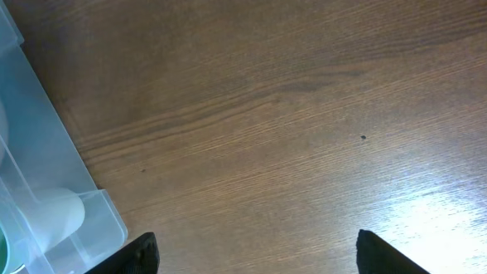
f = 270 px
<question>What is the projected distance from the fingertips to the container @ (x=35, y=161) along the approach direction (m)?</question>
<answer>0.228 m</answer>
<question>Could you tell me how far to the left or right the container is from the fingers (m)?</question>
<answer>0.276 m to the left</answer>
